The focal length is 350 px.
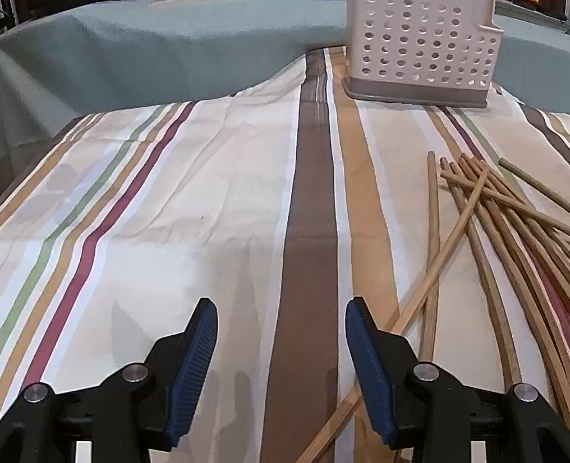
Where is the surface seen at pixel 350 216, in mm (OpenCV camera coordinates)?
(44, -10, 227)

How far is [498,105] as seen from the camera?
0.366 meters

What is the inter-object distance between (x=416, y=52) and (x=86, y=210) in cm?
36.1

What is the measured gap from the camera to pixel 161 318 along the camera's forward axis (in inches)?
6.83

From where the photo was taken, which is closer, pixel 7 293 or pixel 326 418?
pixel 326 418

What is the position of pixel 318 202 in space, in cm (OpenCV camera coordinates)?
(2.4, -2.0, 23.9)

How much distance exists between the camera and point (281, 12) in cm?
48.6

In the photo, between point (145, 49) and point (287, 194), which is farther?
point (145, 49)

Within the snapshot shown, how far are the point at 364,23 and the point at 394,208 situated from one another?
0.213 metres

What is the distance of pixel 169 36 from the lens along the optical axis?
482mm

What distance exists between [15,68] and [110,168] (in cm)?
53.9

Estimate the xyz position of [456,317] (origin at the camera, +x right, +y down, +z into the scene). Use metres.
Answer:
(0.091, 0.046, 0.164)

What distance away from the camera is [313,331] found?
6.52 inches

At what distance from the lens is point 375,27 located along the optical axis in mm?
307

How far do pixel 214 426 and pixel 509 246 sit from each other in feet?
0.673

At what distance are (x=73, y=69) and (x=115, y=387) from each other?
0.684m

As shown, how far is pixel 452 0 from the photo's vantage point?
26.8cm

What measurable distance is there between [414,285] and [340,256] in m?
0.046

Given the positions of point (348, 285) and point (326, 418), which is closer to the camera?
point (326, 418)

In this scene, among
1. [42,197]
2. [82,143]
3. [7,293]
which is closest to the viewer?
[7,293]

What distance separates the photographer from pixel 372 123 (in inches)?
12.90

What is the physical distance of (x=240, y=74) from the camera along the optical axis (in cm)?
52.9

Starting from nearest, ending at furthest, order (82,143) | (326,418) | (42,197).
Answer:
(326,418)
(42,197)
(82,143)
